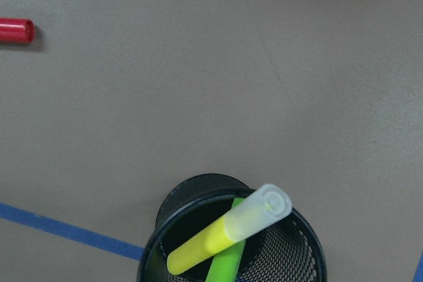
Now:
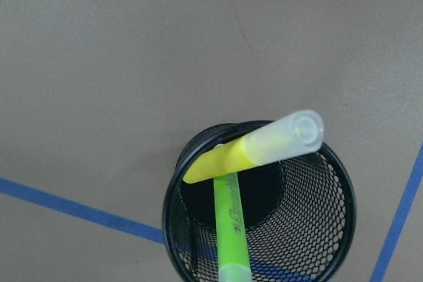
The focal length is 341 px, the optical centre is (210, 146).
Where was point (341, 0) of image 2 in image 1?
[368, 45]
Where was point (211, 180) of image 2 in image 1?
hidden
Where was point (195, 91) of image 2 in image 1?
[233, 131]
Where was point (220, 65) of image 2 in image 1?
[257, 107]
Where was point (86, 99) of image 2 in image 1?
[130, 140]
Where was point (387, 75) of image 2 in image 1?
[413, 115]
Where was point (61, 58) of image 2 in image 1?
[106, 102]
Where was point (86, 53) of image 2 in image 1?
[130, 97]
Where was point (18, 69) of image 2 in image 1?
[66, 113]
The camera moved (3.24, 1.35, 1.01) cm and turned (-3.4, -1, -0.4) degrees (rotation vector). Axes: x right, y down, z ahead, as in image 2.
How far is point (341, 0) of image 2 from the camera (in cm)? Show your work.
Match in image 1: (368, 45)
Lens distortion: small
Without the rotation = (368, 45) rotated by (3.4, 1, 0.4) degrees = (379, 23)
Shift in x = 379 - 341 = 38 px
Pixels from centre = 379 - 210 = 169 px
Depth = (focal length * move right - pixels from centre * move ahead) / shift = (341 * 3.24 - 169 * 1.01) / 38 = (1104.84 - 170.69) / 38 = 934.15 / 38 = 24.6 cm
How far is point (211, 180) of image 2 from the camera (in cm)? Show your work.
Match in image 1: hidden, so can't triangulate
Depth by eye: about 23.9 cm
